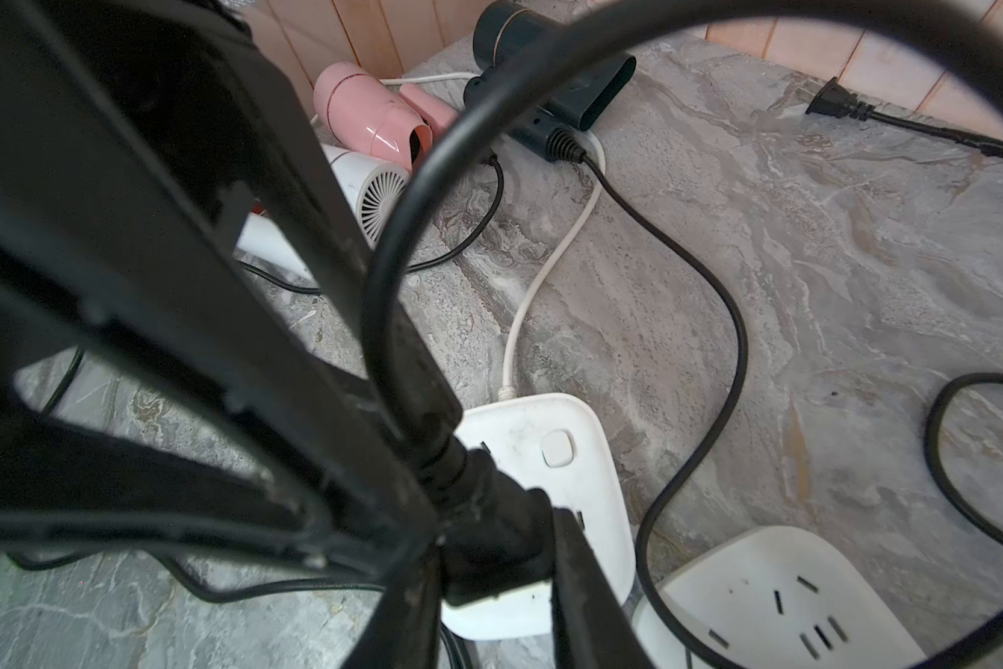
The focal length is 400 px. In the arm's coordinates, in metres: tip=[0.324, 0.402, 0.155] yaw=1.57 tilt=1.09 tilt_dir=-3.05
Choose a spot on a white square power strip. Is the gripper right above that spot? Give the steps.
White square power strip: at (542, 434)
Going straight down, the gripper lands at: (552, 576)
Error right in the picture ≈ 0.001 m
Error up in the picture ≈ 0.057 m
Picture right, in the arm's axes = (cos(yaw), sin(yaw)) = (cos(1.57), sin(1.57)) = (0.001, 1.000)
Picture up, in the arm's axes = (-sin(yaw), cos(yaw)) = (-1.000, 0.001)
Move = error right × picture right + error up × picture up = 0.001 × (0.001, 1.000) + 0.057 × (-1.000, 0.001) = (-0.057, 0.001) m
Target = tip + move = (0.324, 0.402) + (-0.057, 0.001) = (0.267, 0.403) m
Length of the move = √((-0.057)² + 0.001²) = 0.057 m
Lined up (within 0.02 m)? 0.057 ≥ 0.02, so no
